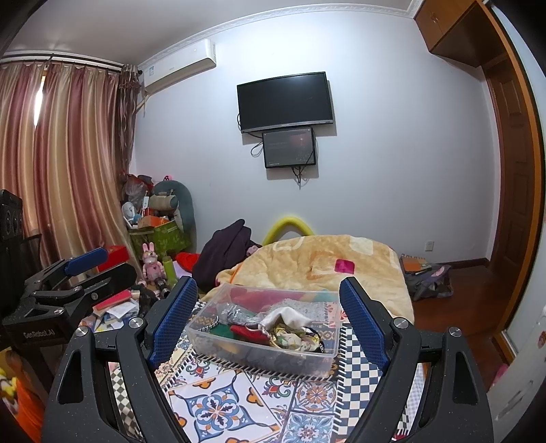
The real-world distance between pixel x=260, y=70 and pixel x=182, y=355 is approximately 6.3 ft.
Seen from the camera, pixel x=398, y=139 lies further off than pixel x=182, y=355 by about 3.2 ft.
The distance from the camera to pixel x=370, y=177 is 4.8 ft.
Taking depth into account, pixel x=135, y=67 and pixel x=398, y=139 are 9.2 ft apart.
Measured from the camera, the closer of pixel x=140, y=170 and pixel x=223, y=117 is pixel x=223, y=117.
The real-world distance between pixel x=140, y=170 and pixel x=223, y=117 is approximately 3.8 ft.
